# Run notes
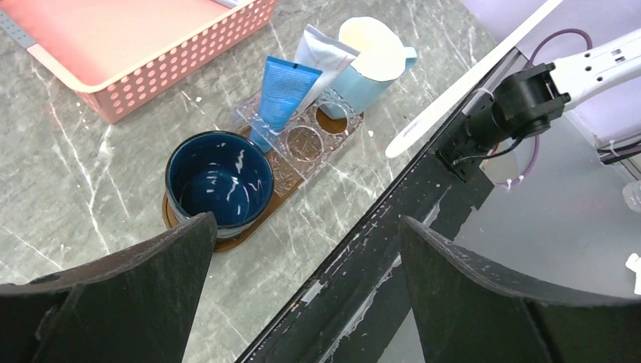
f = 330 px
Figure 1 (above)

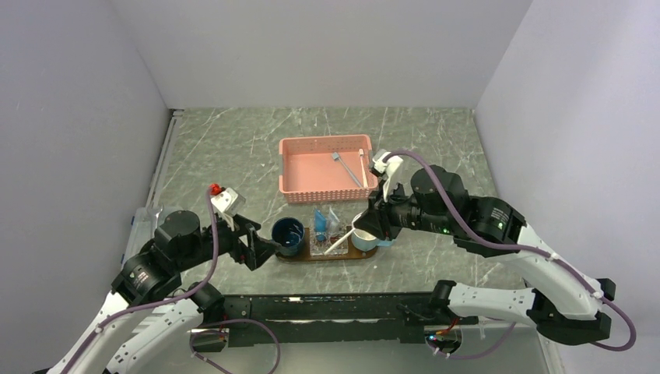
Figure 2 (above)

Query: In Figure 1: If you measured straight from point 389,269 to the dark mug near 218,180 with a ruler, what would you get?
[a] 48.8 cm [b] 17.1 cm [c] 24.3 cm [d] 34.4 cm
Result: [c] 24.3 cm
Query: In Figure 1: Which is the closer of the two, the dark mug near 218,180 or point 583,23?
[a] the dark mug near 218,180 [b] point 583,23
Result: [a] the dark mug near 218,180
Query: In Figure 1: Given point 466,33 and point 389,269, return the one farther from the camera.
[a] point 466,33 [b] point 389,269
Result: [a] point 466,33
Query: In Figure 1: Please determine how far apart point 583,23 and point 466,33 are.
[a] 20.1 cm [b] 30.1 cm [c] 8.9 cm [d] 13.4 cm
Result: [a] 20.1 cm
